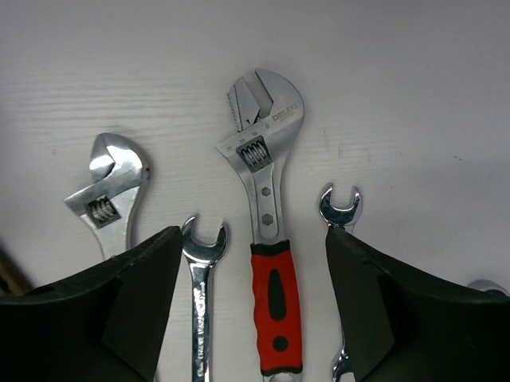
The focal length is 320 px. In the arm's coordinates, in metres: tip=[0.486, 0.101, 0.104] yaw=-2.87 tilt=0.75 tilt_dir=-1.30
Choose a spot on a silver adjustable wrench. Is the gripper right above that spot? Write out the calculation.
Silver adjustable wrench: at (107, 199)
Spot straight below the gripper: (254, 206)
Error right in the picture ≈ -0.105 m
Error up in the picture ≈ 0.007 m
Picture right, in the arm's axes = (cos(yaw), sin(yaw)) = (cos(-2.87), sin(-2.87)) = (-0.963, -0.268)
Picture up, in the arm's axes = (-sin(yaw), cos(yaw)) = (0.268, -0.963)
Move = error right * picture right + error up * picture up = -0.105 * (-0.963, -0.268) + 0.007 * (0.268, -0.963) = (0.103, 0.021) m
Target = tip + move = (0.486, 0.101) + (0.103, 0.021) = (0.589, 0.122) m
Distance to move = sqrt(0.103^2 + 0.021^2) = 0.105 m
Lined up (within 0.02 m)? 0.105 >= 0.02, so no
